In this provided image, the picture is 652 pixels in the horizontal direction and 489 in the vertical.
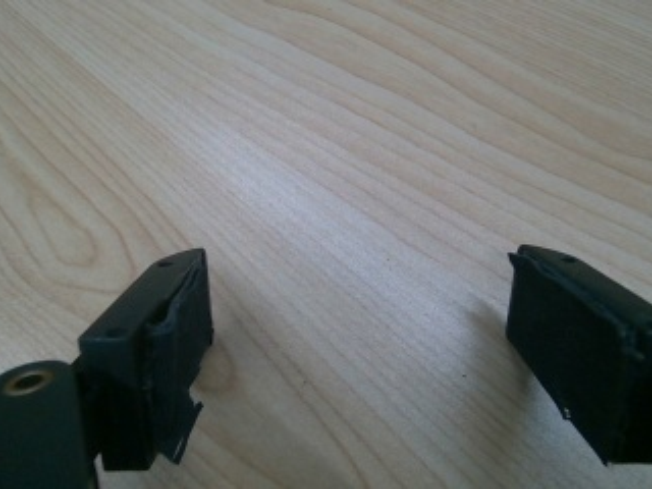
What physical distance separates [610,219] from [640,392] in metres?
0.076

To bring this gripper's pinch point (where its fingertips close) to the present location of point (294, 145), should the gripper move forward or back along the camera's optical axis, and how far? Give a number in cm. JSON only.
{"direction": "forward", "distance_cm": 2.2}

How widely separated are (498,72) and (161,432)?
0.147 meters

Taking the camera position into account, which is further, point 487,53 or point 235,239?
point 487,53

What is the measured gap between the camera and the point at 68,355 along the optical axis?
0.342 ft

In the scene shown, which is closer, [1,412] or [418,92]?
[1,412]

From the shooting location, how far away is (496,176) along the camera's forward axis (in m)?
0.129

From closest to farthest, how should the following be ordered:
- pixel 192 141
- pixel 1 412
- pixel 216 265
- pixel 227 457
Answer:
pixel 1 412 → pixel 227 457 → pixel 216 265 → pixel 192 141

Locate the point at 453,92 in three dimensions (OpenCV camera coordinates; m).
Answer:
(0.042, -0.050, 0.145)

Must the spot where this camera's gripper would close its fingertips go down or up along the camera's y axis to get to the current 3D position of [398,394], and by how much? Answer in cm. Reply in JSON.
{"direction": "down", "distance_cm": 2.7}

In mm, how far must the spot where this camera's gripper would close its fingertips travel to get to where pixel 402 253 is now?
13

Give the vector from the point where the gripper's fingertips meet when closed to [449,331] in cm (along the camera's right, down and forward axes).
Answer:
(2.2, 1.4, -0.5)

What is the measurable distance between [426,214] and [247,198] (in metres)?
0.050

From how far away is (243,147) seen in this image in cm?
13.4

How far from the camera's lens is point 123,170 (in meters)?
0.130

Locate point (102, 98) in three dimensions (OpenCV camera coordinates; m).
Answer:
(-0.073, -0.048, 0.144)

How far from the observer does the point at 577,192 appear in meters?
0.126

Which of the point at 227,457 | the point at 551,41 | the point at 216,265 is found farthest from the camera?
the point at 551,41

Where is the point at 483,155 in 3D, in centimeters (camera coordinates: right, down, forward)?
(4.7, -2.7, 13.3)

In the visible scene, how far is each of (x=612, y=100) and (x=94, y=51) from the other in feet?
0.581

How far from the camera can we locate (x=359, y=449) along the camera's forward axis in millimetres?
95

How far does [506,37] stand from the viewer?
6.28 inches

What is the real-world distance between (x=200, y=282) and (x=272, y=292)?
2.9 centimetres

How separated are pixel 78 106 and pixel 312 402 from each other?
0.120 metres

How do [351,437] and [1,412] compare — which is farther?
[351,437]

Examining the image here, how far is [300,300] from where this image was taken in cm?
11.1

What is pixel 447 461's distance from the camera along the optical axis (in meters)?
0.094
